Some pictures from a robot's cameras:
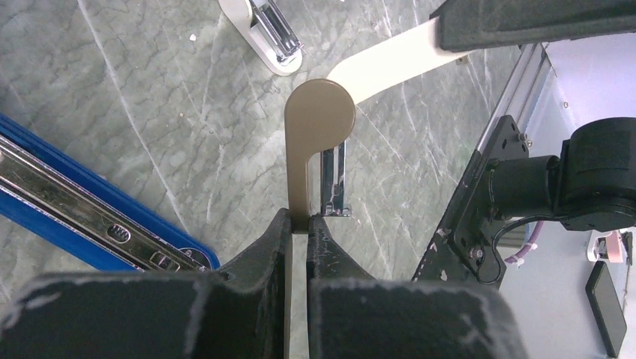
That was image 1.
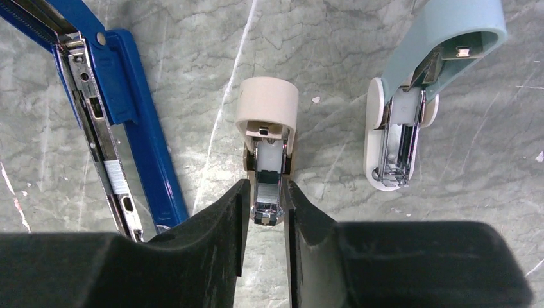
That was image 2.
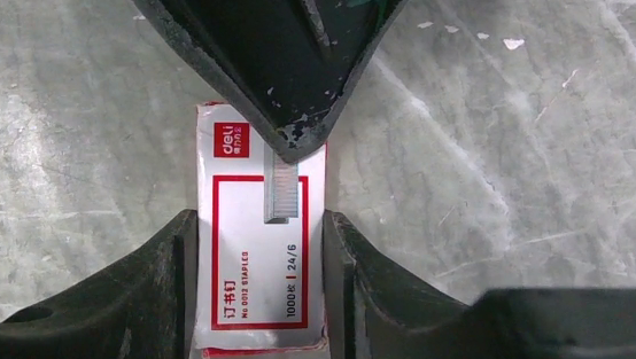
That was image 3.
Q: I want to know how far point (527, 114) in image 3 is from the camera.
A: 169 millimetres
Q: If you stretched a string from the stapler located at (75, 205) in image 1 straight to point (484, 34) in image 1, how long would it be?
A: 163 millimetres
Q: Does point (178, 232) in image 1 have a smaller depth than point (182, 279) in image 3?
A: No
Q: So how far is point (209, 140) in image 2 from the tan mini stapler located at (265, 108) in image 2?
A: 87 millimetres
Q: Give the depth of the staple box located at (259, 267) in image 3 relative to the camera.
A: 139 millimetres
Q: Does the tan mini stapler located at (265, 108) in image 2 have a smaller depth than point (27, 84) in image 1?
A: Yes
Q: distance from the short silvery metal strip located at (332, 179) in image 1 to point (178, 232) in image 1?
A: 95 millimetres
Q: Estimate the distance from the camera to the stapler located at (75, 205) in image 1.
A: 130 millimetres
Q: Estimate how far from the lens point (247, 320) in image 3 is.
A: 139 millimetres
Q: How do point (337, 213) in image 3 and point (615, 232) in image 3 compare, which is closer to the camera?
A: Point (337, 213) in image 3
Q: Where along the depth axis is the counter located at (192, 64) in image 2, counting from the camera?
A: 156 millimetres
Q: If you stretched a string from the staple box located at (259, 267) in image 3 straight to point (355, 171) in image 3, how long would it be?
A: 44 millimetres
